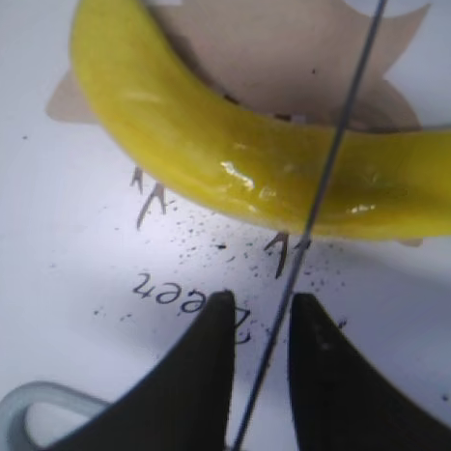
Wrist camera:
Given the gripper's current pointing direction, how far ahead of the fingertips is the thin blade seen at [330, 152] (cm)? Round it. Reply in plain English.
Roughly 3 cm.
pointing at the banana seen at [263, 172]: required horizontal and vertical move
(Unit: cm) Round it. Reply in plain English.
Move 0 cm to the left and 3 cm up to align with the banana seen at [263, 172].
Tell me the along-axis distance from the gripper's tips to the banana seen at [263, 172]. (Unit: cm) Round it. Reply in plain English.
Looks like 3 cm.
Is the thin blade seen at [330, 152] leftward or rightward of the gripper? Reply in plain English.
It's right for the thin blade seen at [330, 152].
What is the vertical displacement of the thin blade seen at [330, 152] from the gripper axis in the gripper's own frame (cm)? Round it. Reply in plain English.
Offset is 4 cm up.
